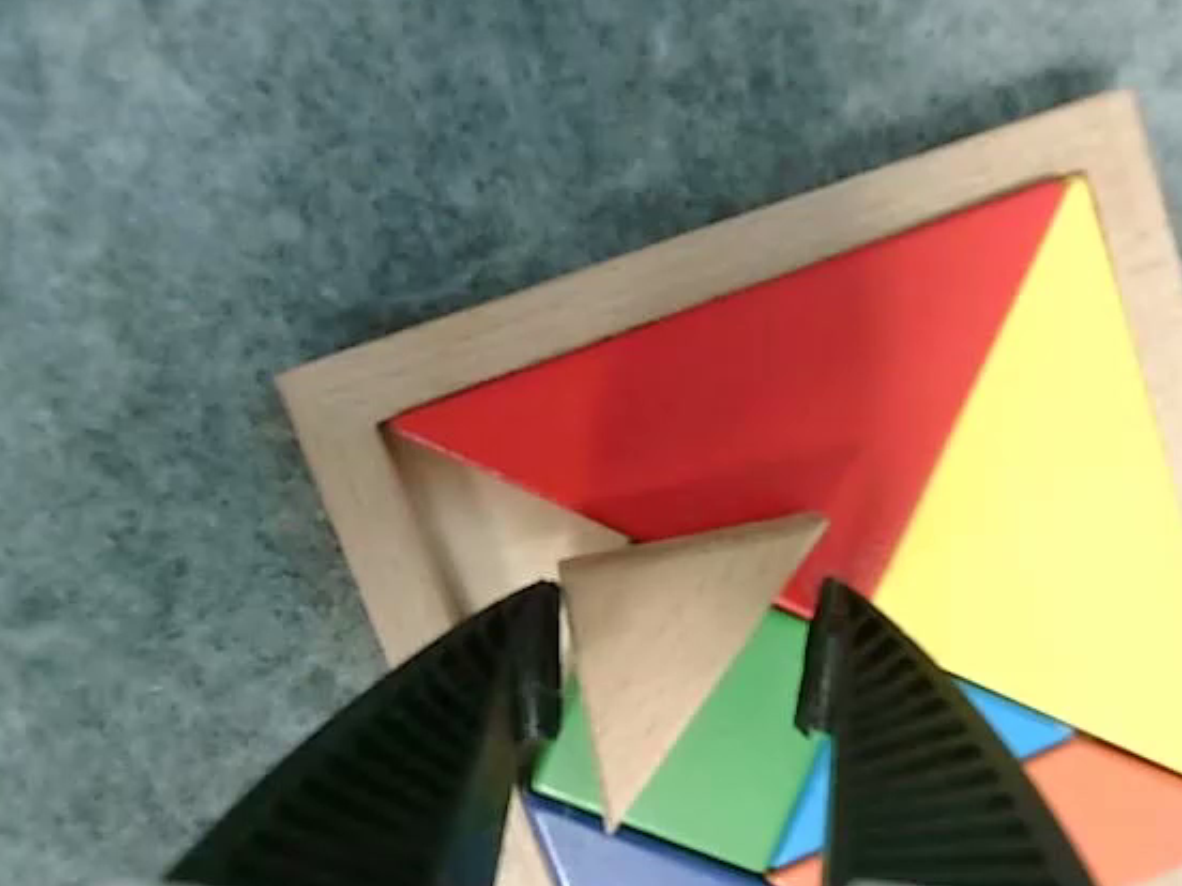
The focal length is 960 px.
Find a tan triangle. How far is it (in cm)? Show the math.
Location: (662, 613)
Endpoints: (561, 564), (720, 676)
Size in pixels = √((720 - 561)² + (676 - 564)²) = 194 px
Real size ≈ 2.4 cm
Distance = focal length · real size / size in pixels = 960 · 2.4 / 194 = 11.9 cm
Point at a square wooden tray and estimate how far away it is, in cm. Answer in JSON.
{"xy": [343, 394], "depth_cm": 12.4}
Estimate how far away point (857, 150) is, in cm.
13.8
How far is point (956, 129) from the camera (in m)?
0.14
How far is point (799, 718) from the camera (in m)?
0.12
